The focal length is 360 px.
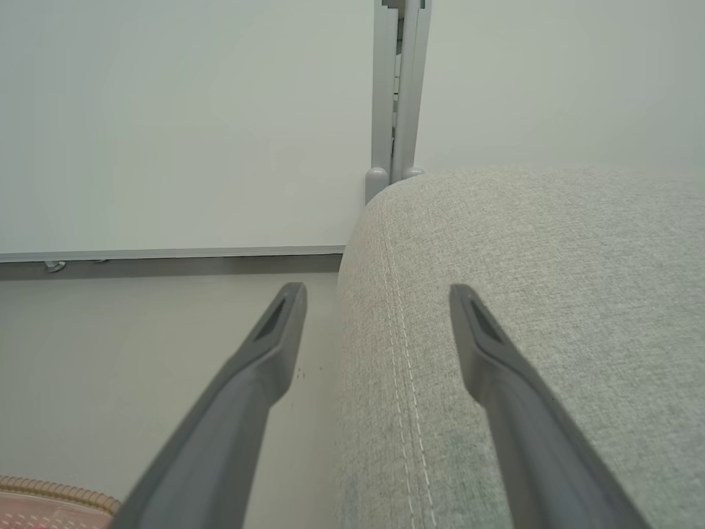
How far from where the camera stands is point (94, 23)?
0.481 m

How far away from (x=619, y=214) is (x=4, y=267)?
107.8 cm

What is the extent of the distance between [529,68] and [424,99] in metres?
0.162

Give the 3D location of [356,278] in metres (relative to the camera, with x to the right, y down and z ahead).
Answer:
(0.003, 0.011, 0.279)

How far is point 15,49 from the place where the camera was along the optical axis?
49.2cm

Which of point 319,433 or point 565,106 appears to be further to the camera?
point 565,106

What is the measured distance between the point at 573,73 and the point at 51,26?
0.752 m

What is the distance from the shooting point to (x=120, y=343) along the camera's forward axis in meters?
0.614

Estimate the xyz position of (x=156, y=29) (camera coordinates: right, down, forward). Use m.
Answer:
(-0.268, -0.321, 0.490)

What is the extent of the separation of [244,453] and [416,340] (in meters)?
0.130

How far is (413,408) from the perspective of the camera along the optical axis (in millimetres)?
161

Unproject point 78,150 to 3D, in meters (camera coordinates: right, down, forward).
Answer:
(-0.442, -0.183, 0.581)

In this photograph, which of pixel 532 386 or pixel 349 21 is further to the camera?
pixel 349 21

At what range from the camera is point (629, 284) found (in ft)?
0.583

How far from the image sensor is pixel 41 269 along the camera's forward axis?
77.3cm

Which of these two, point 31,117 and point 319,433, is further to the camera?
point 31,117

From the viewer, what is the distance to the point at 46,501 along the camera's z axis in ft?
0.979

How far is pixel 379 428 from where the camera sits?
0.551 ft

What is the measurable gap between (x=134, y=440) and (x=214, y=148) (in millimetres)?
441

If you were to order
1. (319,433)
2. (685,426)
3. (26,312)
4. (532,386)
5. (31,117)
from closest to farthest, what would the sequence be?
1. (532,386)
2. (685,426)
3. (319,433)
4. (31,117)
5. (26,312)

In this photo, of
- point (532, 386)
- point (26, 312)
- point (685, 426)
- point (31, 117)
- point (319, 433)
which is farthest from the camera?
point (26, 312)

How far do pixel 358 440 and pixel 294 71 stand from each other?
1.697 ft

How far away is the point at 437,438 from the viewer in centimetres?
14.6
